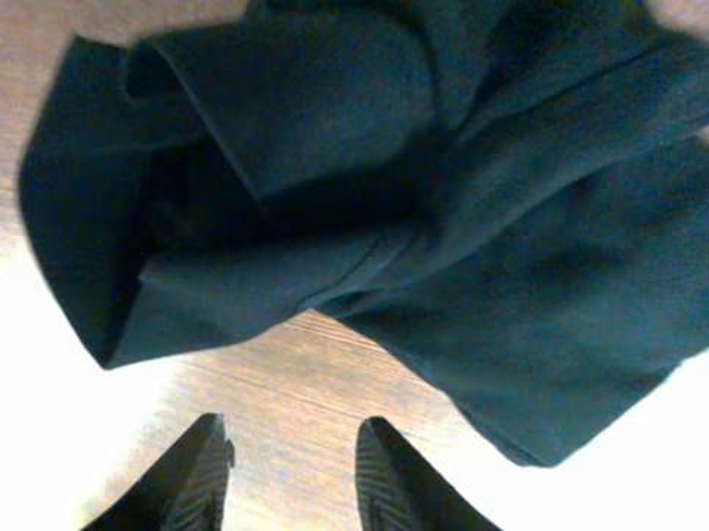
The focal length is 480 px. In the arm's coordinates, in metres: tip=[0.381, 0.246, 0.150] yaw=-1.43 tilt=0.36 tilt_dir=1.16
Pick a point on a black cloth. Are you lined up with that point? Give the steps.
Black cloth: pixel (557, 207)
Going straight down, the gripper lands at: (386, 261)
Gap right in the picture ≈ 0.068 m
Gap up in the picture ≈ 0.034 m
Picture right, in the arm's axes = (cos(yaw), sin(yaw)) = (cos(-1.43), sin(-1.43)) = (0.140, -0.990)
Picture up, in the arm's axes = (-sin(yaw), cos(yaw)) = (0.990, 0.140)
Move = gap right · picture right + gap up · picture up = 0.068 · (0.140, -0.990) + 0.034 · (0.990, 0.140) = (0.043, -0.063) m
Target = tip + move = (0.381, 0.246) + (0.043, -0.063) = (0.424, 0.183) m
Distance to move = √(0.043² + (-0.063)²) = 0.076 m
Lined up (within 0.02 m)? 0.076 ≥ 0.02, so no
